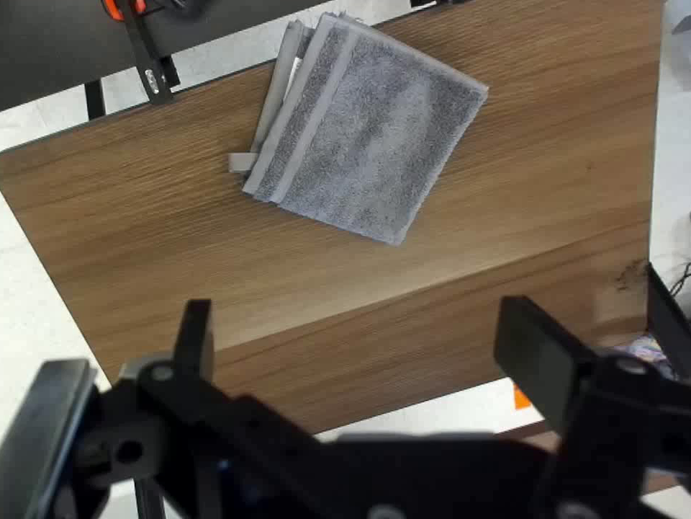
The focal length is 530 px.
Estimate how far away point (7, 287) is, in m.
1.33
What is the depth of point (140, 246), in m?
0.54
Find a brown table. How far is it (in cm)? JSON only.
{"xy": [117, 238], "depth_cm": 53.3}
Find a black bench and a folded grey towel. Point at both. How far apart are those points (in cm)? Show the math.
Black bench: at (31, 50), depth ≈ 45.8 cm
Folded grey towel: at (369, 137), depth ≈ 49.1 cm
Offset across the image ≈ 30.6 cm
Depth offset = 49.1 − 45.8 = 3.3 cm
Total distance = √(offset across the image² + depth offset²) = √(30.6² + 3.3²) = 30.8 cm
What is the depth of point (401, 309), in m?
0.60
